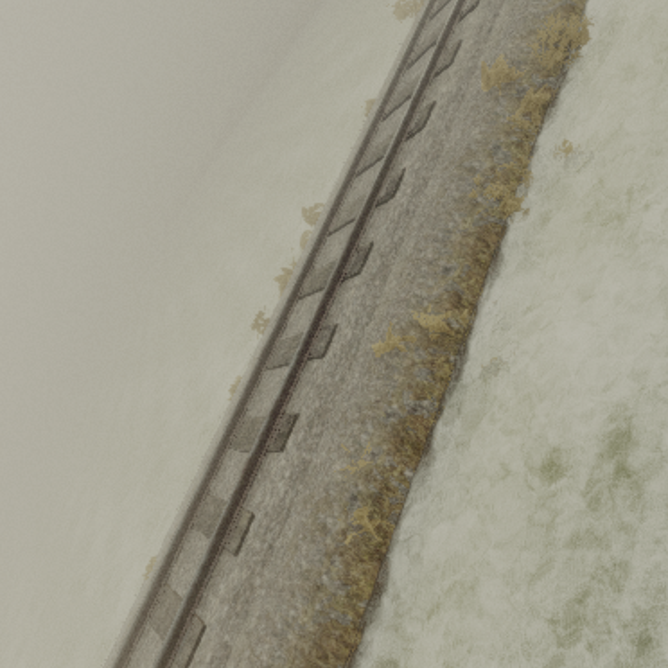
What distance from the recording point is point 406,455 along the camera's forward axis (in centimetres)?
632

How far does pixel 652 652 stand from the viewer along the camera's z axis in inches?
161

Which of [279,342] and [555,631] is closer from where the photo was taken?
[555,631]

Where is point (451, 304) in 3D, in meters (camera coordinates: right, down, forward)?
(1.37, -0.35, 7.02)

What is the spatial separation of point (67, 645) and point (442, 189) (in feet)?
53.8

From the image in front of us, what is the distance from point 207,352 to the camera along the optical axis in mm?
20244

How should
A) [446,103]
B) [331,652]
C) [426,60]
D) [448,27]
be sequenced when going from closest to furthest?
[331,652], [446,103], [448,27], [426,60]

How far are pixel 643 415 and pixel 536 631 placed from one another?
80.1 inches

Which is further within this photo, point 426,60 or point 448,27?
point 426,60

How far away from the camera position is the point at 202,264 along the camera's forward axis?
1256 inches

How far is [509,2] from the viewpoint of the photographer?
9739 mm

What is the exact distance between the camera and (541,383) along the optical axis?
6322 millimetres

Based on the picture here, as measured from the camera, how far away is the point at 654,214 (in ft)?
20.7

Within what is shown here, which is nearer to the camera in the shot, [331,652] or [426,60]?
[331,652]

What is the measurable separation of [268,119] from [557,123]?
34.9 meters

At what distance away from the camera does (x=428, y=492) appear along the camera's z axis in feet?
20.3

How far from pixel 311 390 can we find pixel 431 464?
211 centimetres

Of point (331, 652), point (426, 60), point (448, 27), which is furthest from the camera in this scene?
point (426, 60)

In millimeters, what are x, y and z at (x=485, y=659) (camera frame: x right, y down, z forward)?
(1308, 2855, 5063)

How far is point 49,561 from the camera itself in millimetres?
24224

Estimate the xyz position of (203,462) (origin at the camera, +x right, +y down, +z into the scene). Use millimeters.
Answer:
(-2468, 2408, 10528)

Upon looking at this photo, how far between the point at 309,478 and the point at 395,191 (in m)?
4.65

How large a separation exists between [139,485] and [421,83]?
14.9m
